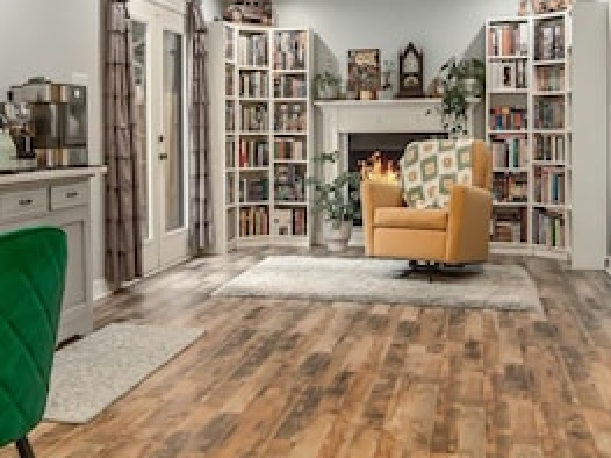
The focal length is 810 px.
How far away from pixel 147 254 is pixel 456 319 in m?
2.58

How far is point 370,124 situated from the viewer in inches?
305

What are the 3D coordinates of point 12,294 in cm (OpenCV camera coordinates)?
(-59, 13, 162)

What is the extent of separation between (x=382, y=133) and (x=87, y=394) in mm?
5020

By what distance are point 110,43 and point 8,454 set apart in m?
3.32

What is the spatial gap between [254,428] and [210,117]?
468cm

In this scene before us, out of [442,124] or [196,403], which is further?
[442,124]

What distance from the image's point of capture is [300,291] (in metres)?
5.51

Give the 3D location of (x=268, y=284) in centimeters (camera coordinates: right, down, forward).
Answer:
(-27, 38, 575)

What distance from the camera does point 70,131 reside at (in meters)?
4.35

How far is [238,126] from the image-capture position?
24.9ft

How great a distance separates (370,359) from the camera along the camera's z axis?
3.94 m

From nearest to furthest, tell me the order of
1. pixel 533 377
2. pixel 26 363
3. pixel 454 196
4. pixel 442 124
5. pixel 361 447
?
pixel 26 363
pixel 361 447
pixel 533 377
pixel 454 196
pixel 442 124

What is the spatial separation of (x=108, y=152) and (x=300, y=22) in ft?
11.1

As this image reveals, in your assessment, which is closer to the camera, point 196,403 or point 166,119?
point 196,403

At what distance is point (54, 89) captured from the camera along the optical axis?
4.10 metres

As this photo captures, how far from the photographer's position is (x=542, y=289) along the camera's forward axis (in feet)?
18.8

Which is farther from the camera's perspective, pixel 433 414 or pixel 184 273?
pixel 184 273

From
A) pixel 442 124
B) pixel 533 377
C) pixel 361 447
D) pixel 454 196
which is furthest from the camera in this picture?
pixel 442 124

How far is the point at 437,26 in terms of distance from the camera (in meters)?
7.77

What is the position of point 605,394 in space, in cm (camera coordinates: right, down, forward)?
(120, 65, 343)

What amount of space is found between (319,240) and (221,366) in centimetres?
421

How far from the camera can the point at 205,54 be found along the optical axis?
23.7 ft
